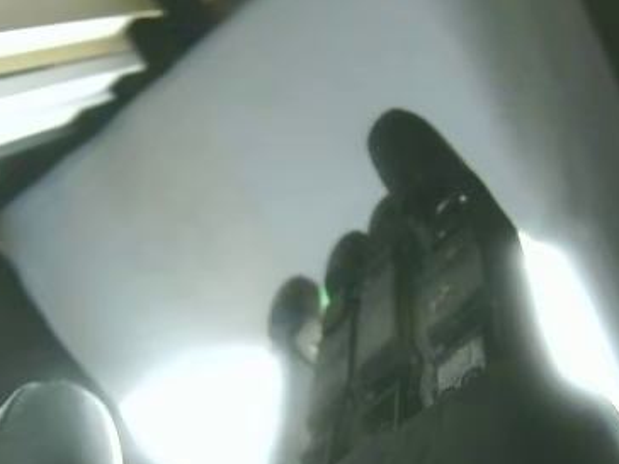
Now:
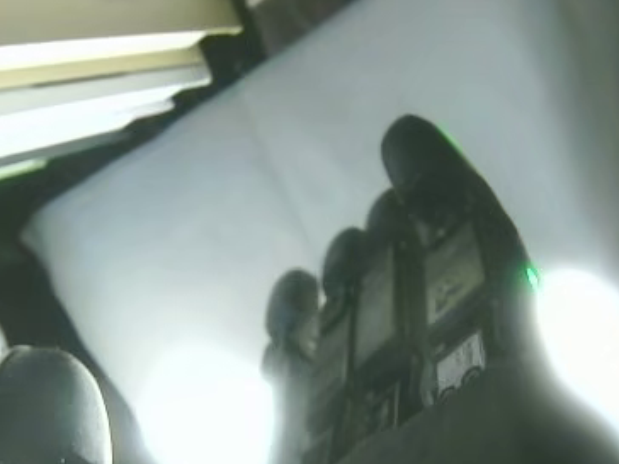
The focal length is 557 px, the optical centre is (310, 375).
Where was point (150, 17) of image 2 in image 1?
[64, 8]
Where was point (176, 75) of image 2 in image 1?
[106, 64]
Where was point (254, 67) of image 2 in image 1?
[186, 49]
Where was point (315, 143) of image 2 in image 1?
[260, 122]
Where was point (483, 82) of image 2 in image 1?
[414, 47]
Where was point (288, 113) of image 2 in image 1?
[230, 94]
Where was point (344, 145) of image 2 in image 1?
[288, 122]
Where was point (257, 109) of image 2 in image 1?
[201, 93]
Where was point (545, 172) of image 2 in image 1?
[482, 133]
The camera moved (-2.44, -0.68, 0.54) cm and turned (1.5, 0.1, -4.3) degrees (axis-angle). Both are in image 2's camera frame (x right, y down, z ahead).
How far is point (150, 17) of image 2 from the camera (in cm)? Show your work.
Same point in image 1: (64, 8)
Lens distortion: small
With the camera's turn undone = (64, 8) rotated by (-1.5, -0.1, 4.3) degrees = (94, 11)
Parallax in x = 94 − 150 = -56 px
Pixels from centre = 94 − 310 = -216 px
Depth = (focal length × move right − pixels from centre × move ahead) ÷ parallax = (557 × (-2.44) − (-216) × 0.54) ÷ (-56) = (-1359.08 − (-116.64)) ÷ (-56) = -1242.44 ÷ (-56) = 22.2 cm
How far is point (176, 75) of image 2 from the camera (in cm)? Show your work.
Same point in image 1: (106, 64)
Lens distortion: small
With the camera's turn undone = (106, 64) rotated by (-1.5, -0.1, 4.3) degrees = (131, 69)
Parallax in x = 131 − 176 = -45 px
Pixels from centre = 131 − 310 = -179 px
Depth = (focal length × move right − pixels from centre × move ahead) ÷ parallax = (557 × (-2.44) − (-179) × 0.54) ÷ (-45) = (-1359.08 − (-96.66)) ÷ (-45) = -1262.42 ÷ (-45) = 28.1 cm
